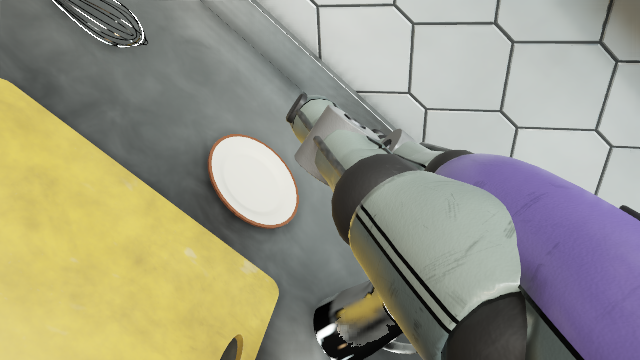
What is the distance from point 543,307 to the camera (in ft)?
0.242

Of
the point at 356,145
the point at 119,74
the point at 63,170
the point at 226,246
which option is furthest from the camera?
the point at 119,74

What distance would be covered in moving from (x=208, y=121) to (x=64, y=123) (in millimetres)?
201

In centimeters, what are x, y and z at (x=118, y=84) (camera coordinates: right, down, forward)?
(-24.2, -11.5, 67.8)

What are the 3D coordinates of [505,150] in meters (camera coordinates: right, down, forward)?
(0.307, -0.049, 0.933)

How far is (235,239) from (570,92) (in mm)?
546

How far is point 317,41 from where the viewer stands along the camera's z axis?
2.927 feet

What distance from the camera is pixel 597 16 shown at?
0.771 meters

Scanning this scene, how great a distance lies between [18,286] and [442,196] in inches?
18.62

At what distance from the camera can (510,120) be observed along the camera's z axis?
0.900 m

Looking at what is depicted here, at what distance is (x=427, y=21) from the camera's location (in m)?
0.830

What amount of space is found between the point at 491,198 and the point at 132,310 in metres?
0.493

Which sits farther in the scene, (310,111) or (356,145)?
(310,111)

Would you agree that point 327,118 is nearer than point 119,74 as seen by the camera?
Yes

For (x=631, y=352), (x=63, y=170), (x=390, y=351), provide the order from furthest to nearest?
(x=390, y=351), (x=63, y=170), (x=631, y=352)

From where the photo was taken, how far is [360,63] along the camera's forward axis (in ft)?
2.942

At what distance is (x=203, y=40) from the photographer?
830 mm

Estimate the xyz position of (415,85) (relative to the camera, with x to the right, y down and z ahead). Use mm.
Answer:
(152, -151, 898)

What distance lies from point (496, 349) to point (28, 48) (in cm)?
66.4

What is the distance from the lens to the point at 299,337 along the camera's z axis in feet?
2.164

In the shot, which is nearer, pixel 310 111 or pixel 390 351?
pixel 310 111

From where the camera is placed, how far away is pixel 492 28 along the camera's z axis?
814 mm
